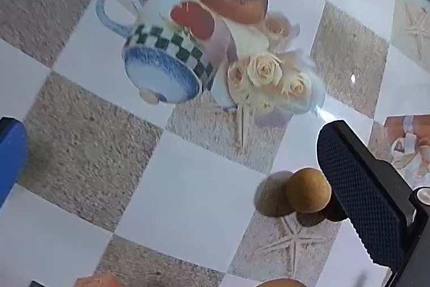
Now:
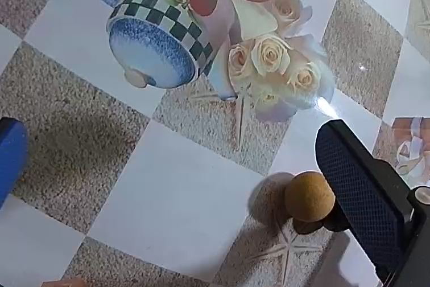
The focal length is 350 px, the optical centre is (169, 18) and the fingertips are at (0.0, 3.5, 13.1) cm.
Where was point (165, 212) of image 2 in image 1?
[181, 209]
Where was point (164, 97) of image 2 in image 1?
[174, 110]
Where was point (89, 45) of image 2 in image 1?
[108, 70]
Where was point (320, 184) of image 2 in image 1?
[317, 177]
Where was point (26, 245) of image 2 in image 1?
[60, 245]
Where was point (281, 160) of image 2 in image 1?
[281, 160]
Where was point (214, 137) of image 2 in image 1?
[220, 143]
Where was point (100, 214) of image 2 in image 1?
[125, 214]
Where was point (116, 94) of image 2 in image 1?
[133, 111]
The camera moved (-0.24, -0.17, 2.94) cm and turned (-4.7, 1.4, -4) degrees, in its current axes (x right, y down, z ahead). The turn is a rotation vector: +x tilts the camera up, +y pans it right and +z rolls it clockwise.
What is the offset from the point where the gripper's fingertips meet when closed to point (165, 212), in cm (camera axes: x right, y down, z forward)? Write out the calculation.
In image 1: (181, 209)
Lens distortion: large, but it mostly cancels out here
With the camera's turn undone = (181, 209) rotated by (4.7, -1.4, 4) degrees = (160, 173)
Shift in y = 173 − 212 = -39 px
Pixels from centre = 173 − 18 = 155 px
Depth = (focal length × move down − pixels from centre × move ahead) / shift = (350 × (-0.17) − 155 × 2.94) / (-39) = (-59.5 − 455.7) / (-39) = -515.2 / (-39) = 13.2 cm
Right of the camera ≈ -0.2 cm
Down from the camera ≈ 8.2 cm
From the fingertips = (right, down, depth) − fingertips = (-0.2, 8.2, 13.2) − (0.0, 3.5, 13.1) = (-0.2, 4.7, 0.1) cm
If I closed now, would that point be between the fingertips? no
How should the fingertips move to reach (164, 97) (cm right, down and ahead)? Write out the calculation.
In image 1: (174, 110)
Lens distortion: too large to triangulate
Depth ≈ 15.5 cm
Right of the camera = (x − centre x) × depth / focal length = (164 − 169) × 15.5 / 350 = -0.2 cm
Down from the camera = (y − centre y) × depth / focal length = (97 − 18) × 15.5 / 350 = 3.5 cm
From the fingertips = (right, down, depth) − fingertips = (-0.2, 3.5, 15.5) − (0.0, 3.5, 13.1) = (-0.2, 0.0, 2.4) cm
If I closed now, would that point be between the fingertips? no
